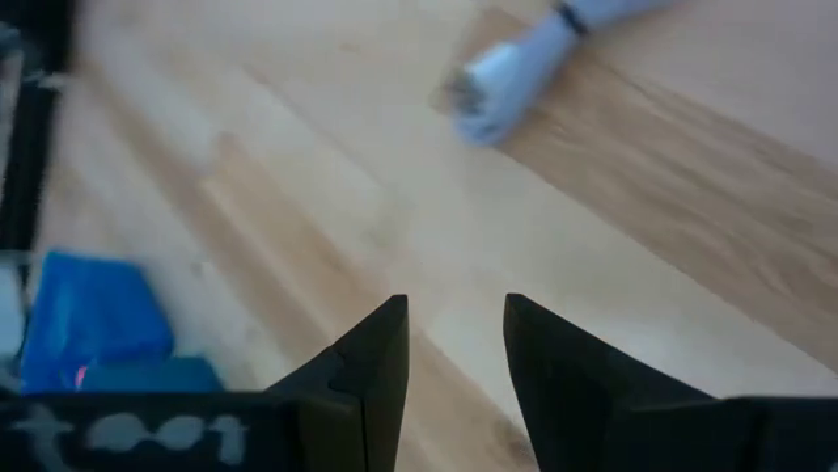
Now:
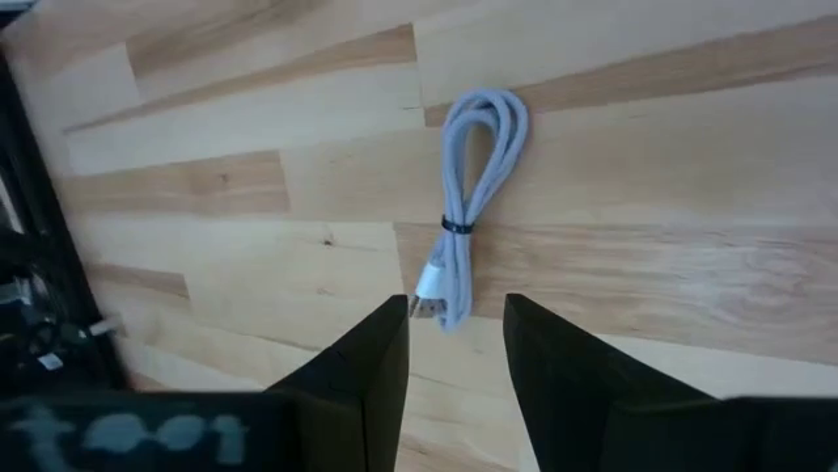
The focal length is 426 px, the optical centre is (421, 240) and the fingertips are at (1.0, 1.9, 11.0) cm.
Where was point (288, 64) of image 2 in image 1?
out of view
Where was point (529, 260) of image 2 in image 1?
[605, 114]
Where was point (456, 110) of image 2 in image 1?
out of view
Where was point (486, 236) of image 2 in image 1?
[579, 67]
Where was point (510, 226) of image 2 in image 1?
[614, 68]
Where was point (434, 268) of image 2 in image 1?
[512, 52]
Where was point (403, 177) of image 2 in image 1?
out of view
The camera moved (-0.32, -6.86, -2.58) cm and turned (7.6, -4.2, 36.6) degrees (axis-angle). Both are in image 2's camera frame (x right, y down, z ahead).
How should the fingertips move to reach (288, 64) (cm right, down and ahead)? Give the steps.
In image 1: out of view, so can't triangulate
Depth by eye ≈ 22.0 cm
Right of the camera = (x - centre x) × depth / focal length = (288 - 421) × 22.0 / 426 = -6.9 cm
Down from the camera = (y - centre y) × depth / focal length = (64 - 240) × 22.0 / 426 = -9.1 cm
Offset = (right, down, depth) - fingertips = (-6.9, -9.1, 22.0) - (1.0, 1.9, 11.0) = (-7.9, -11.0, 11.0) cm
Is that point where the fingertips would close? no
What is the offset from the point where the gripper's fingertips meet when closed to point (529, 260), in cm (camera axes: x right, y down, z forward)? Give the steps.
In image 1: (605, 114)
Lens distortion: small
Corrected for the turn = (605, 114) rotated by (-7.6, 4.2, -36.6) degrees = (538, 76)
Parallax in y = 76 - 260 = -184 px
Pixels from centre = 76 - 240 = -164 px
Depth = (focal length × move down - pixels from centre × move ahead) / parallax = (426 × (-6.86) - (-164) × (-2.58)) / (-184) = (-2922.36 - 423.12) / (-184) = -3345.48 / (-184) = 18.2 cm
Right of the camera = (x - centre x) × depth / focal length = (529 - 421) × 18.2 / 426 = 4.6 cm
Down from the camera = (y - centre y) × depth / focal length = (260 - 240) × 18.2 / 426 = 0.9 cm
Offset = (right, down, depth) - fingertips = (4.6, 0.9, 18.2) - (1.0, 1.9, 11.0) = (3.6, -1.0, 7.2) cm
Is that point where the fingertips would close? no
